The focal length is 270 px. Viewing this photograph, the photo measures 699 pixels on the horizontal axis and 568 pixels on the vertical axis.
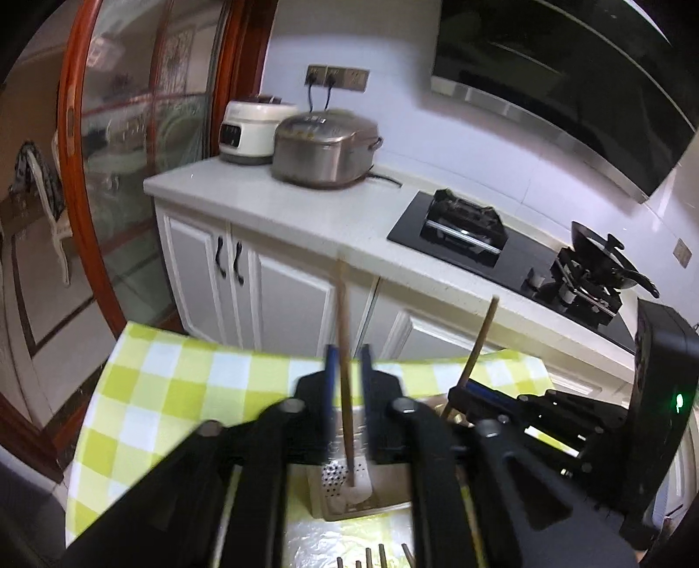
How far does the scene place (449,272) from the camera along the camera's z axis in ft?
1.571

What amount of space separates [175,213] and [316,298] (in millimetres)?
507

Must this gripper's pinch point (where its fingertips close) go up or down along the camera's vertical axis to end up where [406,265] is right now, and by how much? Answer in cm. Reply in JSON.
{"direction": "up", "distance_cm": 7.3}

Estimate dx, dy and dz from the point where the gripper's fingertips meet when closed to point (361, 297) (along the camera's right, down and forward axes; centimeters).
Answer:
(2.6, -1.4, 43.8)

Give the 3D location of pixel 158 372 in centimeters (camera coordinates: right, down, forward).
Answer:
(-27.2, 12.0, 30.2)

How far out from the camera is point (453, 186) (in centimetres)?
88.7

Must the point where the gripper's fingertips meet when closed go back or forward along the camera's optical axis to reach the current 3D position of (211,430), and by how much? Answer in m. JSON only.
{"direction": "back", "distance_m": 0.066}

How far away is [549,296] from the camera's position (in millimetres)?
486

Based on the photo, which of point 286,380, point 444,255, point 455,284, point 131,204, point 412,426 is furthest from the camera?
point 131,204

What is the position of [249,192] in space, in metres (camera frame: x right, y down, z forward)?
(-0.252, -0.242, 0.621)

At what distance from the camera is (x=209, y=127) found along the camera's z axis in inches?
36.61

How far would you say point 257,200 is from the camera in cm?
58.7

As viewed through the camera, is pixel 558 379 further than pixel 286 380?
Yes

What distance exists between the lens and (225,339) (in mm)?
924

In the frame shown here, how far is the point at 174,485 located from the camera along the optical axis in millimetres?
43

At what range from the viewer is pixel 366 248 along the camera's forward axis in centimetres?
48.8

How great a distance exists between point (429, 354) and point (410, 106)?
0.815m

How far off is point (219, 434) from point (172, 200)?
0.769 m

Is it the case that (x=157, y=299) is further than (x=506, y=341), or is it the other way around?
(x=157, y=299)

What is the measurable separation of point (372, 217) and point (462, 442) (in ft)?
1.902

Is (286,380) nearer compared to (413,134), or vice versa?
(286,380)

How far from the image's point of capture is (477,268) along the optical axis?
0.507m

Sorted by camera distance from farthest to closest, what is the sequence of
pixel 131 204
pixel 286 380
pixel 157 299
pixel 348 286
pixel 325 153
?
pixel 157 299, pixel 131 204, pixel 325 153, pixel 348 286, pixel 286 380

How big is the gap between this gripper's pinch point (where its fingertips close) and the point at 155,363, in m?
0.342

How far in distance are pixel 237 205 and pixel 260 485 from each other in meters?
0.602

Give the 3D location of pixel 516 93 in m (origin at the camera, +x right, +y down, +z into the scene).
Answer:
(0.496, -0.575, 0.522)

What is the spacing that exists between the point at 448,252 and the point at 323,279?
0.276 meters
